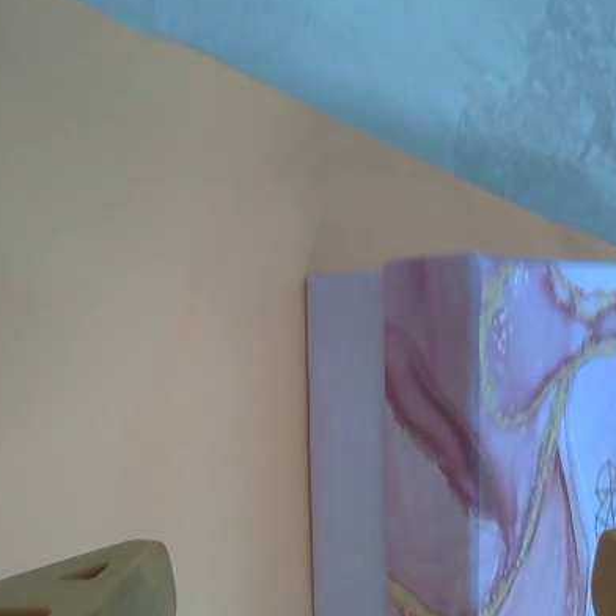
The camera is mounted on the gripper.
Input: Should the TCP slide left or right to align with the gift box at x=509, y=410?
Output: right
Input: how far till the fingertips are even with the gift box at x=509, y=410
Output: 5.8 centimeters
